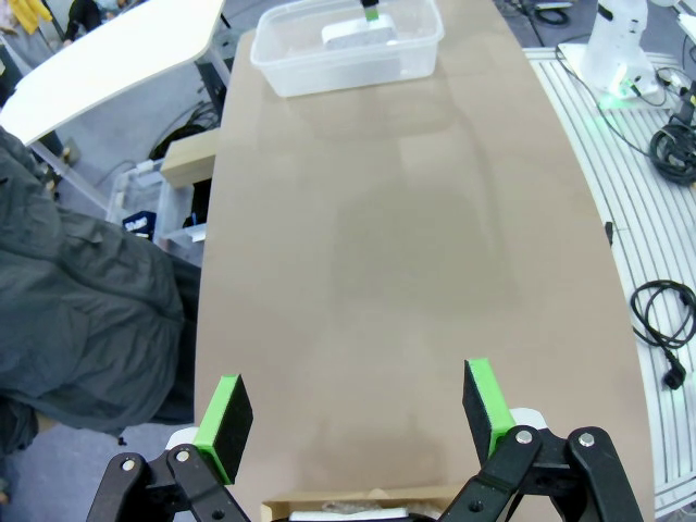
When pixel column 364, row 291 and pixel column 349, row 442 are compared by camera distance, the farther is pixel column 364, row 291.
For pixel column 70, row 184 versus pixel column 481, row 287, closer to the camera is pixel column 481, row 287.
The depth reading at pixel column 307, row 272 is 21.3 inches.
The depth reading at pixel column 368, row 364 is 18.8 inches.
